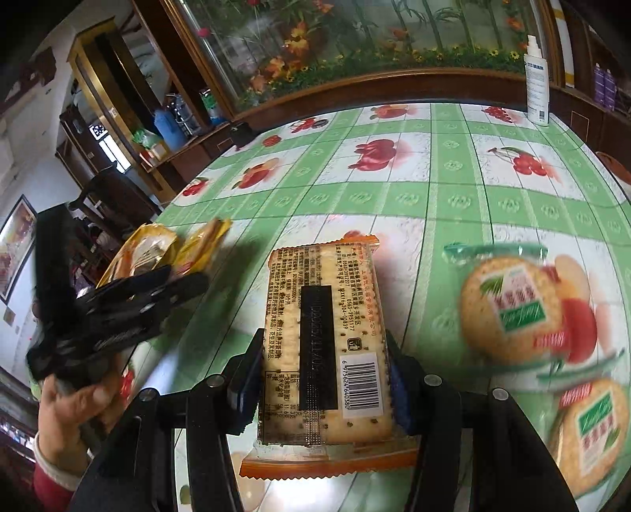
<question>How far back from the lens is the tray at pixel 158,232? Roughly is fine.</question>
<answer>The tray at pixel 158,232 sits about 33 cm away.</answer>
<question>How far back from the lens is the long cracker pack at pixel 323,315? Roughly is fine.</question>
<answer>The long cracker pack at pixel 323,315 sits about 11 cm away.</answer>
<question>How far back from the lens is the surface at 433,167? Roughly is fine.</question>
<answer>The surface at 433,167 sits about 23 cm away.</answer>
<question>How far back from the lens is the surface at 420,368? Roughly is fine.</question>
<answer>The surface at 420,368 sits about 8 cm away.</answer>
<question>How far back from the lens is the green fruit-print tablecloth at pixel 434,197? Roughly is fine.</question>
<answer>The green fruit-print tablecloth at pixel 434,197 sits about 21 cm away.</answer>
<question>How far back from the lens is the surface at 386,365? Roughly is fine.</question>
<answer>The surface at 386,365 sits about 9 cm away.</answer>
